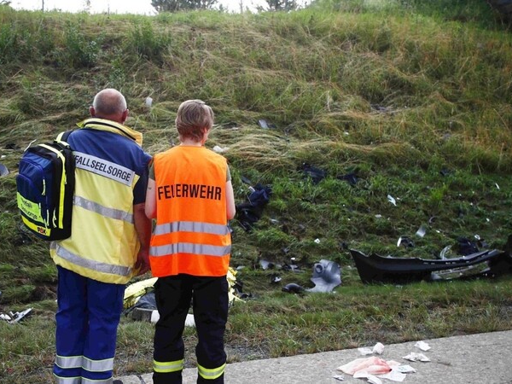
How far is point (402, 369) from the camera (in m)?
4.541
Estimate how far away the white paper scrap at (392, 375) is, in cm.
443.0
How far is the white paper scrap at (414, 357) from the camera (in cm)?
475.0
